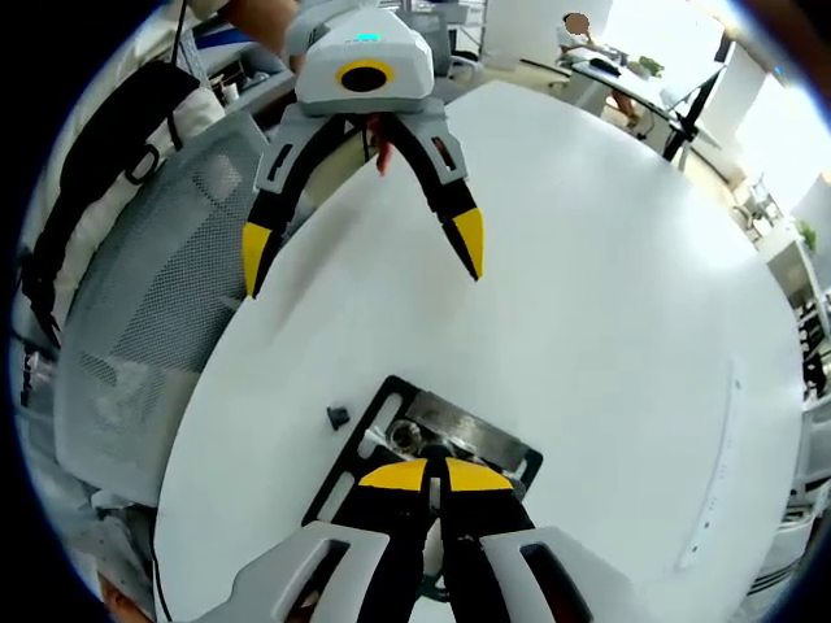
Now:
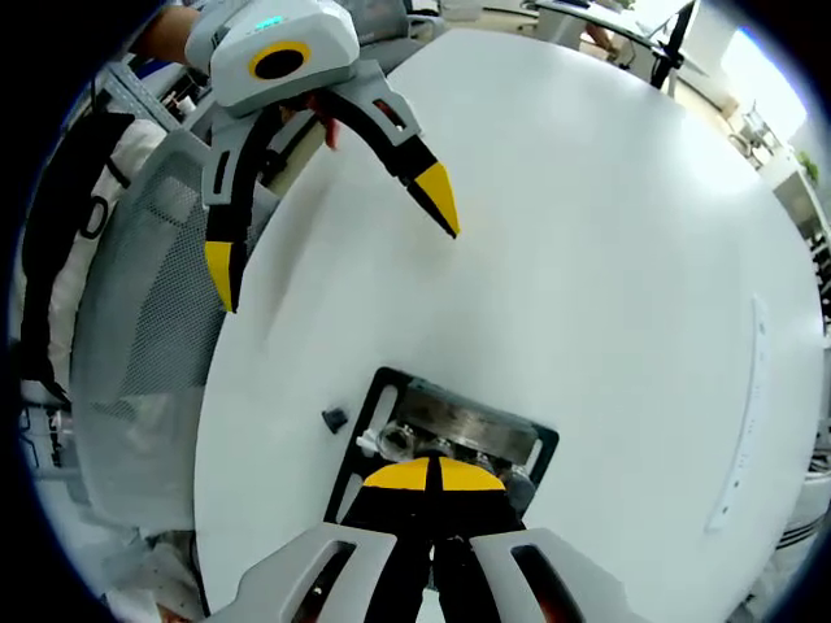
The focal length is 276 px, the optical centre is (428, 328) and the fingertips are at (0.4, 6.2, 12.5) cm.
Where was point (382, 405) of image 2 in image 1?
[386, 409]
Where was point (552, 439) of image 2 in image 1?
[536, 459]
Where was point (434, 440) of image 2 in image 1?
[438, 440]
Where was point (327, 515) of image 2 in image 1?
[307, 517]
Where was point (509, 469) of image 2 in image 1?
[502, 473]
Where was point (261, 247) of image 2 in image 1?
[290, 247]
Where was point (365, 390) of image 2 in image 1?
[371, 394]
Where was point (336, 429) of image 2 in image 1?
[338, 426]
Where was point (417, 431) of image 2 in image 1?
[423, 430]
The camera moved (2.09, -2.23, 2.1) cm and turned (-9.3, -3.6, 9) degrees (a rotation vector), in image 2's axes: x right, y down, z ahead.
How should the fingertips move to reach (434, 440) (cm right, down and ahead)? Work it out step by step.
Same point in image 1: (438, 440)
Lens distortion: small
With the camera's turn undone = (438, 440) rotated by (9.3, 3.6, -9) degrees = (468, 387)
Parallax in y = 387 − 440 = -53 px
Pixels from centre = 387 − 328 = 59 px
Depth = (focal length × move down − pixels from centre × move ahead) / parallax = (276 × (-2.23) − 59 × 2.1) / (-53) = (-615.48 − 123.9) / (-53) = -739.38 / (-53) = 14.0 cm
Right of the camera ≈ 0.3 cm
Down from the camera ≈ 6.0 cm
Offset = (right, down, depth) − fingertips = (0.3, 6.0, 14.0) − (0.4, 6.2, 12.5) = (-0.1, -0.2, 1.5) cm
Is that point where the fingertips would close? maybe
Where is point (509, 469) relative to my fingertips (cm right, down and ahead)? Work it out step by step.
Same point in image 1: (502, 473)
Lens distortion: large, but it has little effect on this depth
With the camera's turn undone = (502, 473) rotated by (9.3, 3.6, -9) degrees = (533, 409)
Parallax in y = 409 − 469 = -60 px
Pixels from centre = 409 − 328 = 81 px
Depth = (focal length × move down − pixels from centre × move ahead) / parallax = (276 × (-2.23) − 81 × 2.1) / (-60) = (-615.48 − 170.1) / (-60) = -785.58 / (-60) = 13.1 cm
Right of the camera ≈ 4.4 cm
Down from the camera ≈ 7.6 cm
Offset = (right, down, depth) − fingertips = (4.4, 7.6, 13.1) − (0.4, 6.2, 12.5) = (4.0, 1.4, 0.6) cm
Is that point where the fingertips would close? maybe
